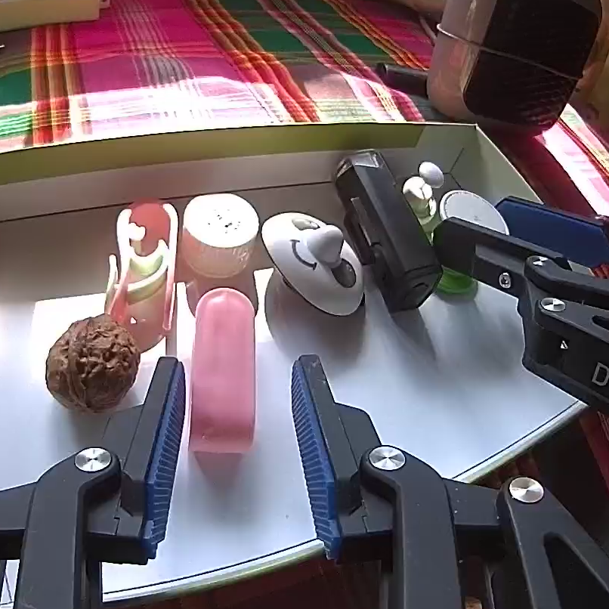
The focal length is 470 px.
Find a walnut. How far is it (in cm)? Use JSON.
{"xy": [93, 369], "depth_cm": 12.0}
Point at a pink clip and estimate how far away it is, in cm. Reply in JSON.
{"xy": [147, 267], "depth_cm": 15.2}
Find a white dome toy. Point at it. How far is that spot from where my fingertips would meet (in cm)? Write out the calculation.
Where the fingertips would meet: at (236, 373), depth ~ 13.1 cm
White dome toy: at (313, 267), depth ~ 15.6 cm
Forward = object depth - fingertip depth = 15.6 - 13.1 = 2.5 cm
Right of the fingertips ~ 2.6 cm
Down from the fingertips ~ -2.9 cm
Distance = sqrt(forward**2 + right**2 + down**2) = sqrt(2.5**2 + 2.6**2 + (-2.9)**2) = 4.6 cm
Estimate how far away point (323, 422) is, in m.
0.091
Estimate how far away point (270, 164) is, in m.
0.197
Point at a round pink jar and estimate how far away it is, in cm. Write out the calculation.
Position in the image: (219, 241)
Edge pixels: (180, 239), (255, 239)
Size in the image = 255 - 180 = 75 px
Physical size ~ 2.6 cm
Depth = focal length * physical size / size in the image = 470 * 2.6 / 75 = 16.3 cm
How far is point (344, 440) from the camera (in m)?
0.085
